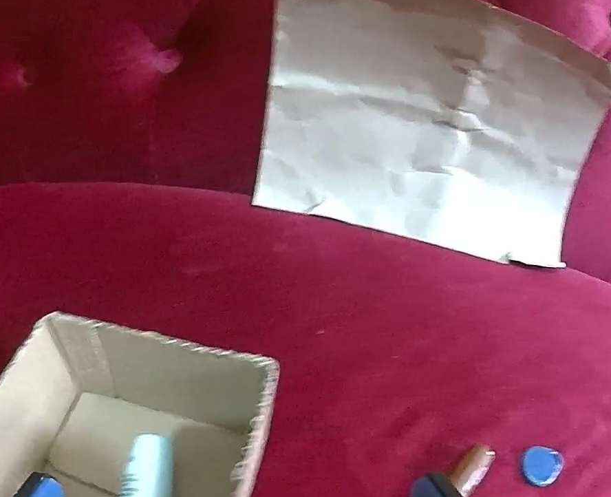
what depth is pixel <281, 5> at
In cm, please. I'd estimate 31.9 cm.
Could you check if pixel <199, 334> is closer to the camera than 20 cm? No.
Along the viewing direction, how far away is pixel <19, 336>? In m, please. Pixel <19, 336> sits about 0.249 m away.
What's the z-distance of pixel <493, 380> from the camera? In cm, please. Around 26.5 cm.
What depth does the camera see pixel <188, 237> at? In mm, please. I'd say 353 mm.
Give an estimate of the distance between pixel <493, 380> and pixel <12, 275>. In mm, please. Straight line: 391 mm.
